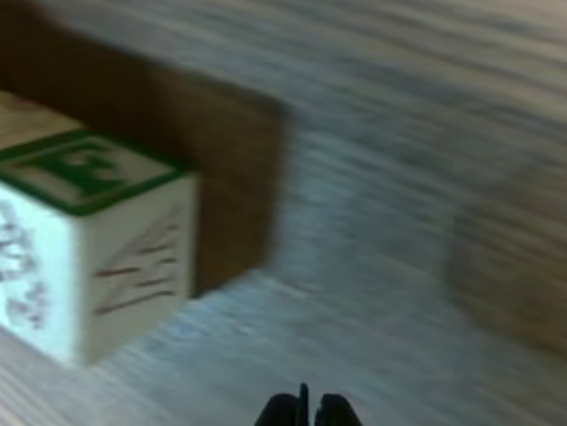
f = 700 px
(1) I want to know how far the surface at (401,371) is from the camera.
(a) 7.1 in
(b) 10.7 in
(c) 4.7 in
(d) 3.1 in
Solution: (c) 4.7 in
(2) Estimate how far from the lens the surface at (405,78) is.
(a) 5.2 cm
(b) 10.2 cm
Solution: (b) 10.2 cm
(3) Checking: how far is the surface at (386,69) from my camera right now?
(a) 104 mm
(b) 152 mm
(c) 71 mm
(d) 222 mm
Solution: (a) 104 mm
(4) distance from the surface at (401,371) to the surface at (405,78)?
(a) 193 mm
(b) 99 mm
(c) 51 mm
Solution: (c) 51 mm
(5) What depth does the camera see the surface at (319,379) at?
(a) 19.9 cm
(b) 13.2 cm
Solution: (b) 13.2 cm
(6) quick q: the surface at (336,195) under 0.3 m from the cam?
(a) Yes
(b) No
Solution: (a) Yes
